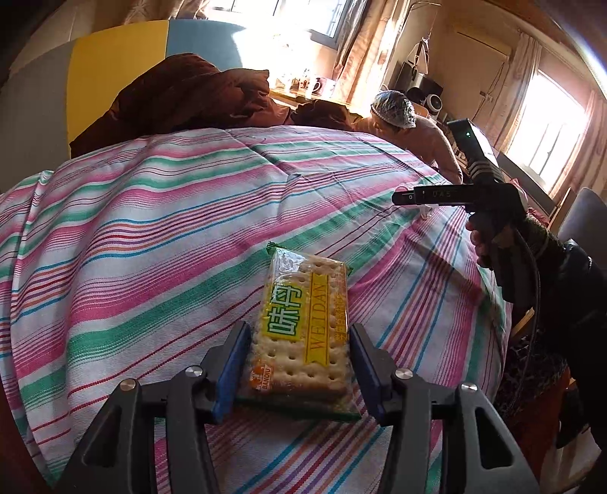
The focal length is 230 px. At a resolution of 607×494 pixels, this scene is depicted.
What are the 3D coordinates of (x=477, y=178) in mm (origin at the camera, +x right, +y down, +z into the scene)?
(180, -88, 171)

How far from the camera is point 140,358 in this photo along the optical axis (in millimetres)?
91

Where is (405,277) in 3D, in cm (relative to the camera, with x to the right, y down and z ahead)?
(9.3, 1.1, 18.8)

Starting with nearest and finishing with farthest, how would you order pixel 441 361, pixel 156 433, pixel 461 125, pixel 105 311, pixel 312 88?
1. pixel 156 433
2. pixel 105 311
3. pixel 441 361
4. pixel 461 125
5. pixel 312 88

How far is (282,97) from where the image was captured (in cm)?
89.1

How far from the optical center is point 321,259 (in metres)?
0.138

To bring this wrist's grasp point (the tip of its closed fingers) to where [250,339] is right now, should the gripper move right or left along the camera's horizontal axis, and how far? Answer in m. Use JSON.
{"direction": "left", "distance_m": 0.023}

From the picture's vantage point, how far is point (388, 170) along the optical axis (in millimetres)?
407

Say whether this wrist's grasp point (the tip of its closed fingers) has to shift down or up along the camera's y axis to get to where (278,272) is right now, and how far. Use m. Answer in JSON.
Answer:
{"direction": "up", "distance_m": 0.031}

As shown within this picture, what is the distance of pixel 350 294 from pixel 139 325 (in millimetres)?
136

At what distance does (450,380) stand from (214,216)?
222 millimetres

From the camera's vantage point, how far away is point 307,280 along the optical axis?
0.126 meters

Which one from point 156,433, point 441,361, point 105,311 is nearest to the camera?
point 156,433

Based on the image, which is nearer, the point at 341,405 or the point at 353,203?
the point at 341,405

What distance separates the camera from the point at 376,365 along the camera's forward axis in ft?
0.269

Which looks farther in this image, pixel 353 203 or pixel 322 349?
pixel 353 203

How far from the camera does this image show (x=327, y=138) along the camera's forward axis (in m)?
0.449

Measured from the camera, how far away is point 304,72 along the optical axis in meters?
1.016

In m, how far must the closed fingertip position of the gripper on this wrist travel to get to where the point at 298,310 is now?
0.021

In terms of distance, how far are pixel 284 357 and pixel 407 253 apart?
0.565ft

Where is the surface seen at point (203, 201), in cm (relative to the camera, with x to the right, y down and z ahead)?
(-8.6, -5.7, 19.2)

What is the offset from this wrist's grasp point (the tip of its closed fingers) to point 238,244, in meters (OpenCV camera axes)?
(-0.044, -0.050, 0.036)

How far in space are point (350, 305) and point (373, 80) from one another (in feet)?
5.860

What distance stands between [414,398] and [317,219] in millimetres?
180

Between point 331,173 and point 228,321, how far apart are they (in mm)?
257

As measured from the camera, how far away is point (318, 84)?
3.500ft

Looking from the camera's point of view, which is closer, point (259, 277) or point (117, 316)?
point (117, 316)
